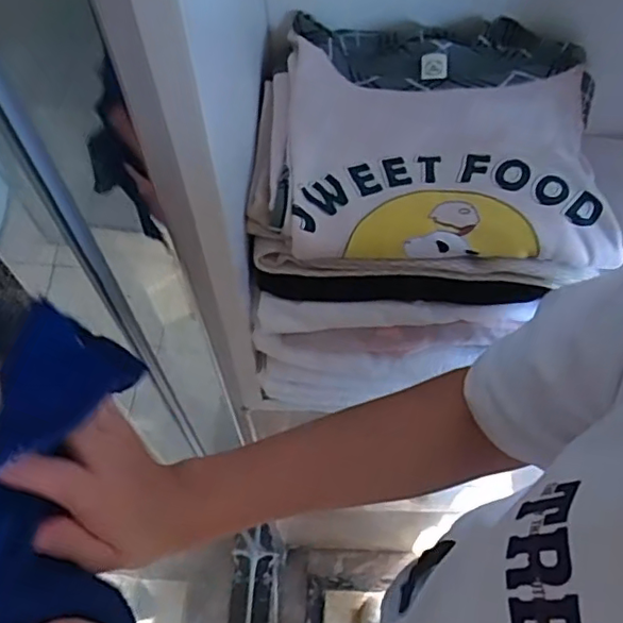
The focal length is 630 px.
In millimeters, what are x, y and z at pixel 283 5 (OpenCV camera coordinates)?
(-24, -257, 531)

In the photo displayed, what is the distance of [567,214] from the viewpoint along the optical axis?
44.1cm

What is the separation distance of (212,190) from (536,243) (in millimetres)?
231

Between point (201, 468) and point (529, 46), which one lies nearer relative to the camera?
point (201, 468)

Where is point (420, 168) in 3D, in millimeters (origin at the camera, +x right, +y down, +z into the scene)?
(82, -107, 473)

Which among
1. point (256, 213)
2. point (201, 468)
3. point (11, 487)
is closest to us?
point (11, 487)

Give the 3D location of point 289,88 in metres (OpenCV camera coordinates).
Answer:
(-0.018, -0.186, 0.529)

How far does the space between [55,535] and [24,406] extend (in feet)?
0.257

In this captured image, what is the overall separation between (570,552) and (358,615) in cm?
113.8

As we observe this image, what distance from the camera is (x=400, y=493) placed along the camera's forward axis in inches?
16.93

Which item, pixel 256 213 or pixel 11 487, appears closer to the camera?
pixel 11 487

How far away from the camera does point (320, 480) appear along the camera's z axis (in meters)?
0.413

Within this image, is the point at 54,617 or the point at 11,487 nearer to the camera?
the point at 11,487

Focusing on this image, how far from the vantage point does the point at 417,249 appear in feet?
1.497

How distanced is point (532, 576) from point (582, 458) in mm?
60

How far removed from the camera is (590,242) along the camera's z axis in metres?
0.444

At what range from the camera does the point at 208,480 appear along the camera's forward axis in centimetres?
39.7

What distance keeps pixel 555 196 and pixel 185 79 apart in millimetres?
278

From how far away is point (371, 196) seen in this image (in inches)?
18.13

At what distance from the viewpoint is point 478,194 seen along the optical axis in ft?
1.470

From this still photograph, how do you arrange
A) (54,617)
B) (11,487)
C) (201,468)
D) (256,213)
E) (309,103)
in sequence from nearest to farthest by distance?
1. (11,487)
2. (54,617)
3. (201,468)
4. (256,213)
5. (309,103)

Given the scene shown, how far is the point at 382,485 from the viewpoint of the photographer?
41.9 cm

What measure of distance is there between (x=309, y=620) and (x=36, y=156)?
1.235 metres
